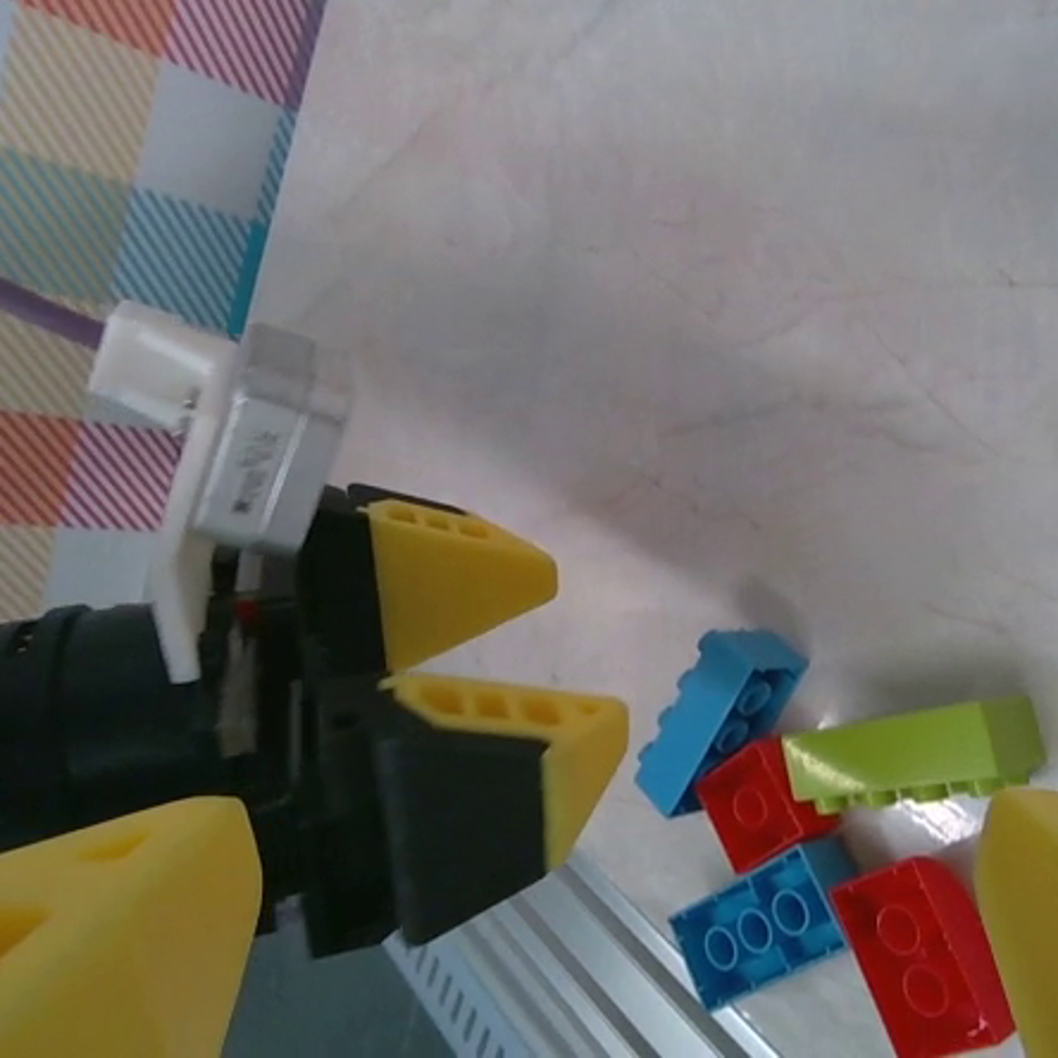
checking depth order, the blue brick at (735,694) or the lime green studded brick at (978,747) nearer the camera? the lime green studded brick
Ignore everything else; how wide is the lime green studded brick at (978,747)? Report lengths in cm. 2.3 centimetres
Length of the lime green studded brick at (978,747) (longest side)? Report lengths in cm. 6.8 centimetres
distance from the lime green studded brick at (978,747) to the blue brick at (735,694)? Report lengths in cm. 7.8 centimetres
